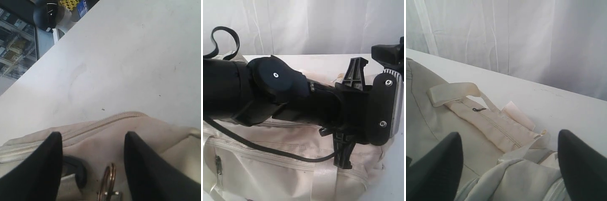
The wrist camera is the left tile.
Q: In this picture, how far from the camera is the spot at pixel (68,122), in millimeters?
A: Close to 457 mm.
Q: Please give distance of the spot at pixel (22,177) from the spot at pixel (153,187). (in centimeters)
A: About 4.6 cm, straight-line.
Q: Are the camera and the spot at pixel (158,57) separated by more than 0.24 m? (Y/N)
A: Y
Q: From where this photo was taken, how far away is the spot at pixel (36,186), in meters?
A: 0.071 m.
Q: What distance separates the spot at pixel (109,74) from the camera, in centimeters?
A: Its depth is about 40.8 cm.
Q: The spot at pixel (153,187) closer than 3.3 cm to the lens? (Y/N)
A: N
